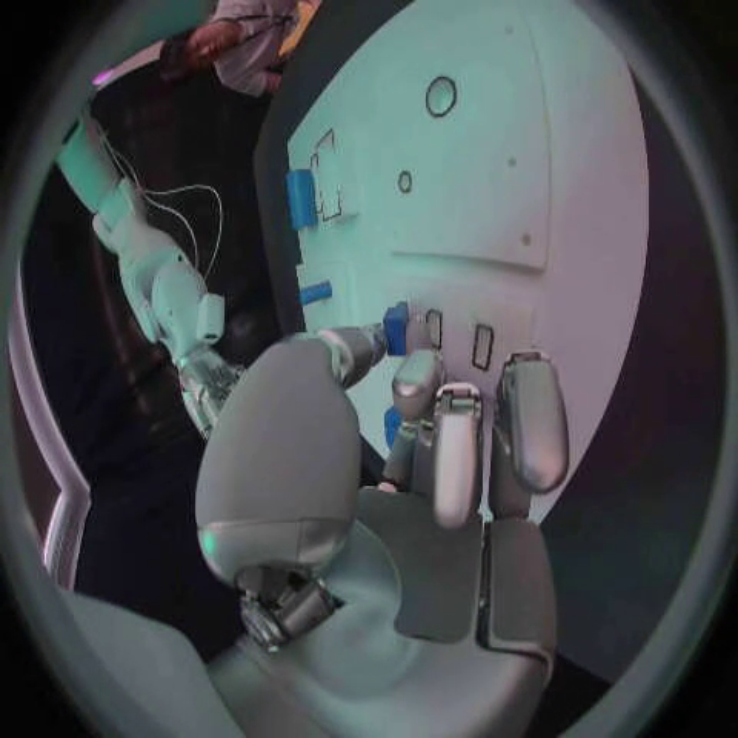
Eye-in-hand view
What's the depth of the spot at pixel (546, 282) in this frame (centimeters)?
7.9 centimeters
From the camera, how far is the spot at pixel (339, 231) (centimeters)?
20.8 centimeters
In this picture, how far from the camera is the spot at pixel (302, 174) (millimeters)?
200 millimeters
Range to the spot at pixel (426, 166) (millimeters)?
103 millimeters
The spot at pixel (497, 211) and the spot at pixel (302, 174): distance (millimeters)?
227 millimeters
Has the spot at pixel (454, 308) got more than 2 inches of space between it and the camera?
yes
